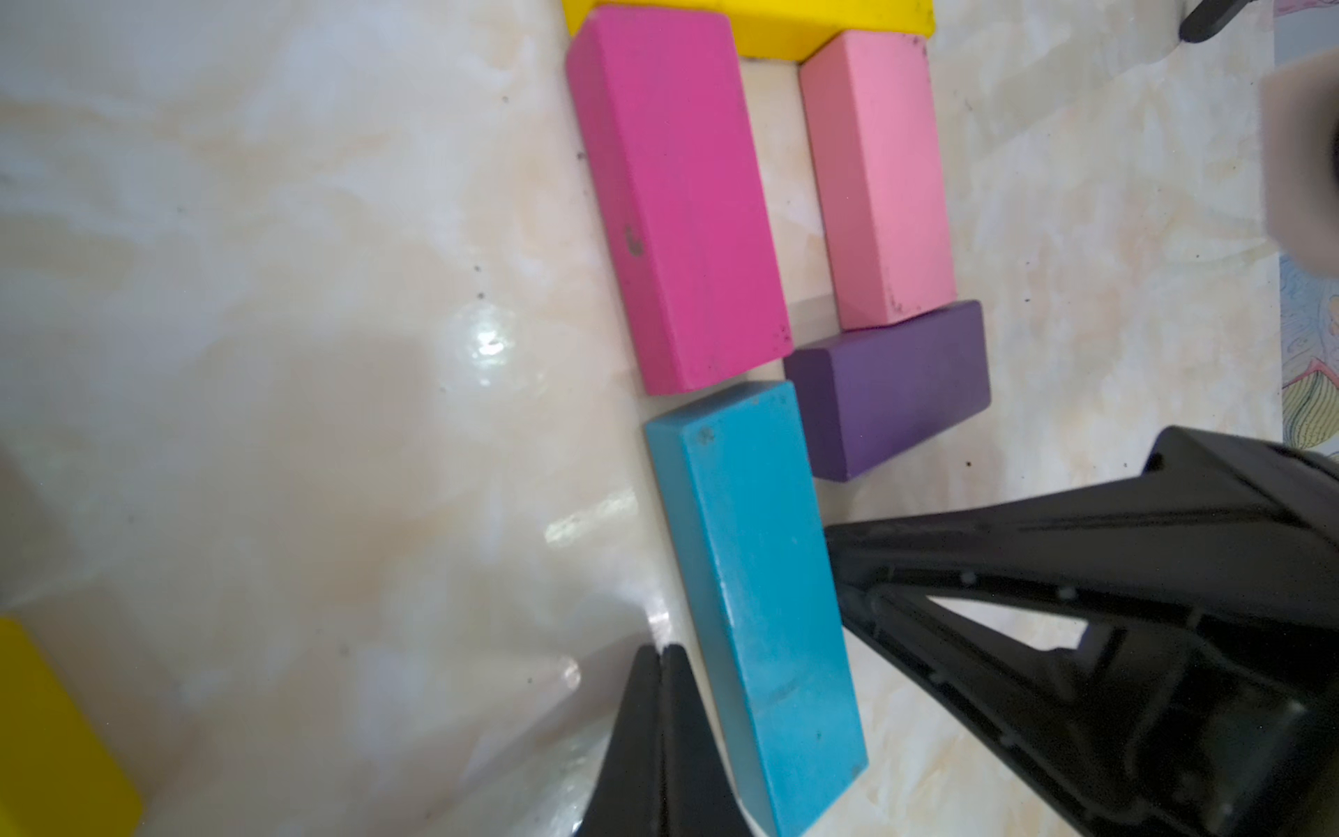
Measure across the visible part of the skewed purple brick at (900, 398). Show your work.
Real size ≈ 2.9 cm
Edges: (879, 327), (914, 446)
Apparent size = √((914 − 879)² + (446 − 327)²) = 124 px
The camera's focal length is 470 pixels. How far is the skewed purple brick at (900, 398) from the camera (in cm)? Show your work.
Depth = focal length × real size / apparent size = 470 × 2.9 / 124 = 11.0 cm
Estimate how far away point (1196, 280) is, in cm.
24.9
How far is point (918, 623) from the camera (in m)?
0.106
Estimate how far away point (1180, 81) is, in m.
0.229
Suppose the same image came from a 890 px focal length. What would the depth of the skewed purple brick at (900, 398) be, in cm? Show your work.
Depth = focal length × real size / apparent size = 890 × 2.9 / 124 = 20.8 cm
